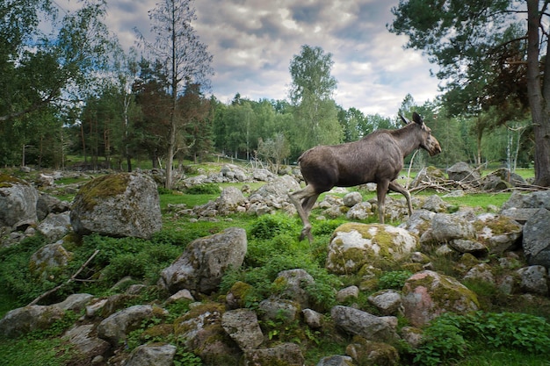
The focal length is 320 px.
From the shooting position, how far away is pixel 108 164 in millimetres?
49094

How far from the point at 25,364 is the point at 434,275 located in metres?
5.27

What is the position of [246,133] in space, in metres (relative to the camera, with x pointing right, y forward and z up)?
(-6.41, 71.00, 11.04)

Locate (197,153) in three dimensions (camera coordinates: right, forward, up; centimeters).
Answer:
(-1328, 5406, 510)

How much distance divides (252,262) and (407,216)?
5.78 metres

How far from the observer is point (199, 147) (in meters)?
50.9

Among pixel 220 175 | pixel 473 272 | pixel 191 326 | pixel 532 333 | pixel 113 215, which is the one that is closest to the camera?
pixel 532 333

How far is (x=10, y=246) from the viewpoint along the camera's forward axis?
880cm

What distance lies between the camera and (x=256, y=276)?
15.7 ft

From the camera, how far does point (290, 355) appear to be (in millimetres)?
3270

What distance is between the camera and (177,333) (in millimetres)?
3863

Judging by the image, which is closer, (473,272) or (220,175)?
(473,272)

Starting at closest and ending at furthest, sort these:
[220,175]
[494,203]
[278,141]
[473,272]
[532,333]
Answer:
[532,333] < [473,272] < [494,203] < [220,175] < [278,141]

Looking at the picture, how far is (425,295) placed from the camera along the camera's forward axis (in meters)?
4.09

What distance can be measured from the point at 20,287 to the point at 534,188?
678 inches

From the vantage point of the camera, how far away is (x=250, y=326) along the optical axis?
12.0 ft

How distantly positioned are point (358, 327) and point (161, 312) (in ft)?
8.73

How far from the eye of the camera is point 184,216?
1328cm

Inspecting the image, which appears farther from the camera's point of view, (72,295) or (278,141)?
(278,141)

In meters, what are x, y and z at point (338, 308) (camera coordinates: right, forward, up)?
(0.79, 3.95, -1.57)

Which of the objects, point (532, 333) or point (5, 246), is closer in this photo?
point (532, 333)

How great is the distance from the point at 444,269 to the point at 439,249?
47 cm

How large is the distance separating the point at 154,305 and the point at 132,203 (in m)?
4.17
